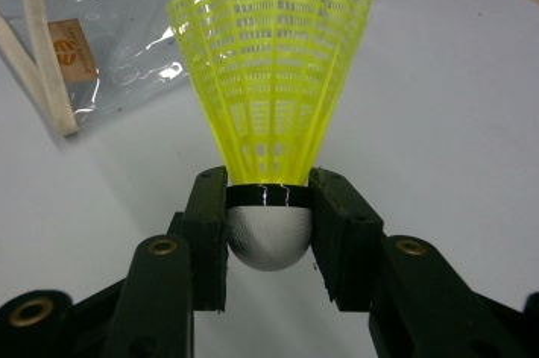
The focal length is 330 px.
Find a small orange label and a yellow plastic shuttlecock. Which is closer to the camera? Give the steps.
Small orange label: at (75, 56), depth ≈ 17.5 cm
Yellow plastic shuttlecock: at (269, 43), depth ≈ 7.2 cm
Depths: 7.2 < 17.5
Closer: yellow plastic shuttlecock
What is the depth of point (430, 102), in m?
0.21
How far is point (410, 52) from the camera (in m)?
0.23
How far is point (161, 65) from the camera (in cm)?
20.7
